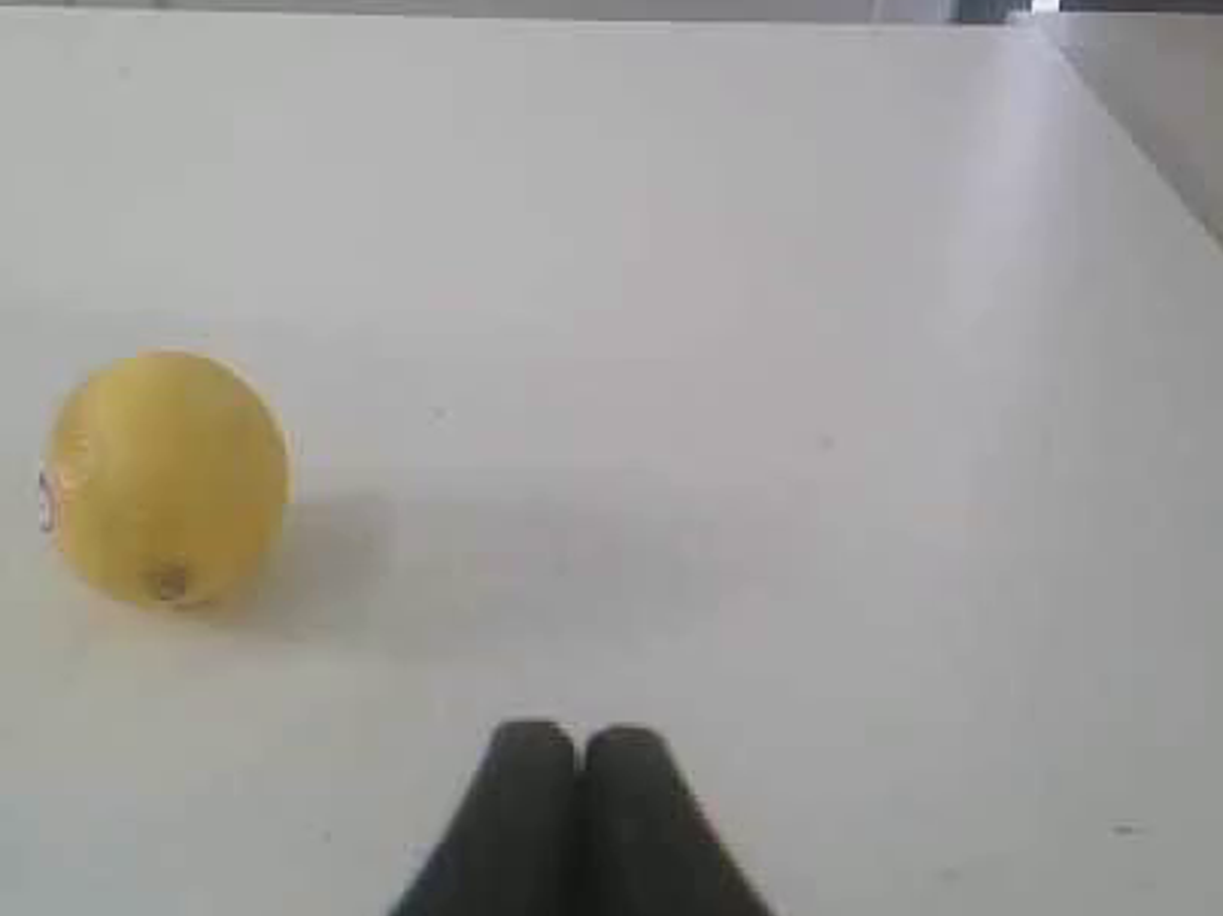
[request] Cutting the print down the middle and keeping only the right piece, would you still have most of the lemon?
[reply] no
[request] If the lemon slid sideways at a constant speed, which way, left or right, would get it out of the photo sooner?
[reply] left
